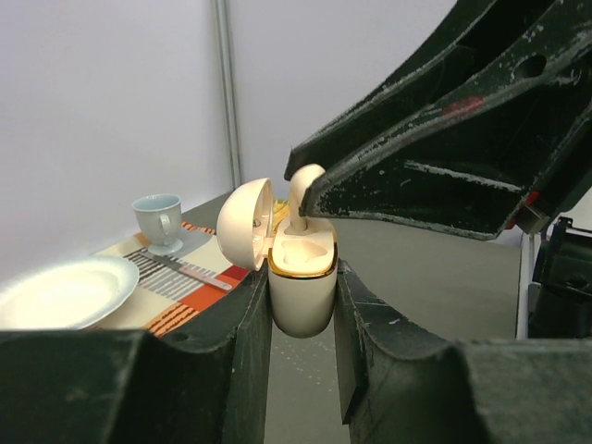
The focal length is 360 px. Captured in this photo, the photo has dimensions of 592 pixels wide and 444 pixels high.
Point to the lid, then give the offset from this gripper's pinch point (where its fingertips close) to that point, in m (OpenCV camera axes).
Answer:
(245, 223), offset (-0.018, -0.019, -0.039)

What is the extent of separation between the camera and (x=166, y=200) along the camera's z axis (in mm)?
681

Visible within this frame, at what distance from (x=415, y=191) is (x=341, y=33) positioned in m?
0.730

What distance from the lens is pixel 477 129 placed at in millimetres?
121

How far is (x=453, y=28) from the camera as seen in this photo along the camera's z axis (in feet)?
0.441

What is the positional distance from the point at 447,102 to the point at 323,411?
1.128 feet

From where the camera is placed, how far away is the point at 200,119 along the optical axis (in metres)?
0.903

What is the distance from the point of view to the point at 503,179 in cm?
13.2

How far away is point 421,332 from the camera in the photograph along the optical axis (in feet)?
0.258

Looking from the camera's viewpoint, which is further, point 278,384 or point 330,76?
point 330,76

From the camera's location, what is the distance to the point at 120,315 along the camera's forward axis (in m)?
0.510

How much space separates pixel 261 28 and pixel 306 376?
77.2cm

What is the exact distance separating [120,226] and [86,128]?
0.209m

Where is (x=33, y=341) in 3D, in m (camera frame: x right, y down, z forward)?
(-0.025, 0.011, 0.033)

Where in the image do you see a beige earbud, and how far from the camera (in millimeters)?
(304, 185), 130 millimeters

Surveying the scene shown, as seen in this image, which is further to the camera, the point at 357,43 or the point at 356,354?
the point at 357,43

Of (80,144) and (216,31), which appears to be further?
(216,31)

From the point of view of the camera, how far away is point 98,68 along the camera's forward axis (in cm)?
66.5

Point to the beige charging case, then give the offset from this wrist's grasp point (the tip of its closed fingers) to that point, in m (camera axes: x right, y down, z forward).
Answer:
(301, 315), offset (-0.001, 0.010, -0.034)

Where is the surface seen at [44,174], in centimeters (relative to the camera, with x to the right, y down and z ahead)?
(-44.4, -8.4, 62.1)
